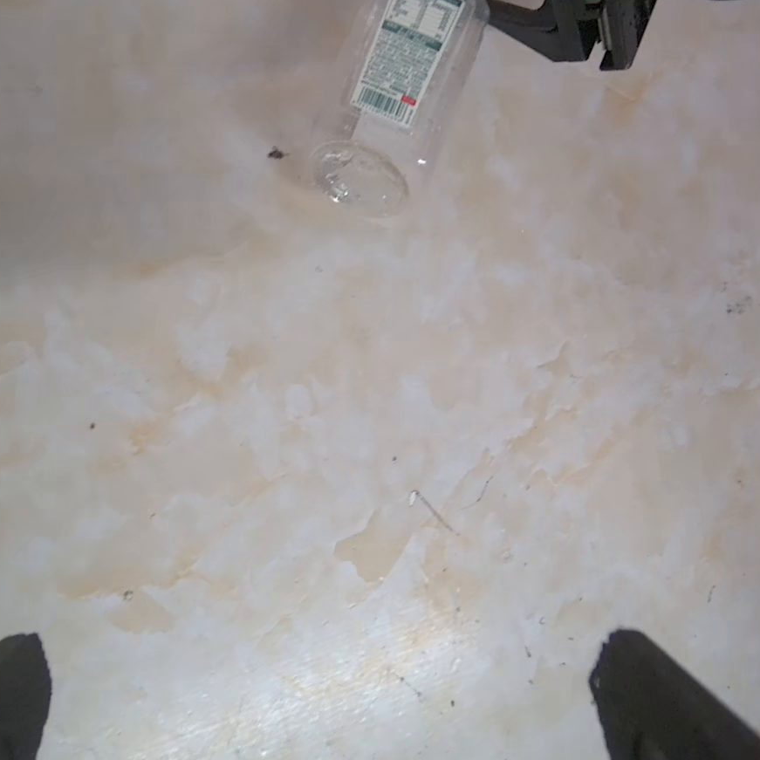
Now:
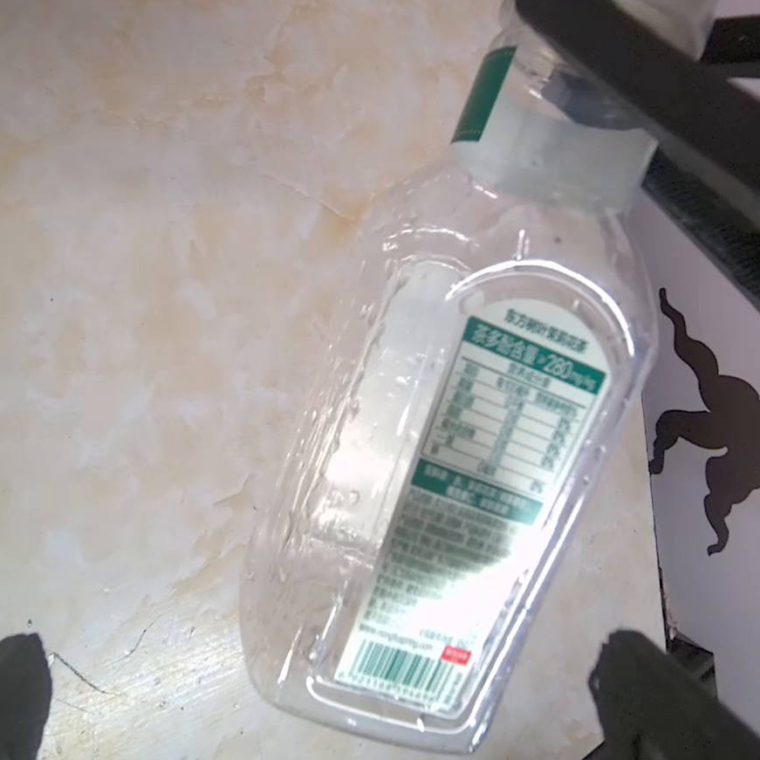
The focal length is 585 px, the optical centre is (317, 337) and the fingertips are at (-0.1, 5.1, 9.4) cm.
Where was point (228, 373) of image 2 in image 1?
[537, 244]
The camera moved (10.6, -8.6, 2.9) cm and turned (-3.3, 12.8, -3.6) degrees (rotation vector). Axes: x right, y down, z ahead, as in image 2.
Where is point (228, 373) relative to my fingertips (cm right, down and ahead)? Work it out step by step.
Match in image 1: (537, 244)
Lens distortion: small
Without the rotation = (537, 244) rotated by (3.3, -12.8, 3.6) degrees = (405, 225)
Parallax in x = 405 - 228 = 177 px
Pixels from centre = 405 - 317 = 88 px
Depth = (focal length · move right - pixels from centre · move ahead) / parallax = (585 · 10.6 - 88 · 2.9) / 177 = (6201 - 255.2) / 177 = 5945.8 / 177 = 33.6 cm
Right of the camera ≈ -5.1 cm
Down from the camera ≈ 1.9 cm
From the fingertips = (right, down, depth) - fingertips = (-5.1, 1.9, 33.6) - (-0.1, 5.1, 9.4) = (-5.0, -3.2, 24.2) cm
Between the fingers? no
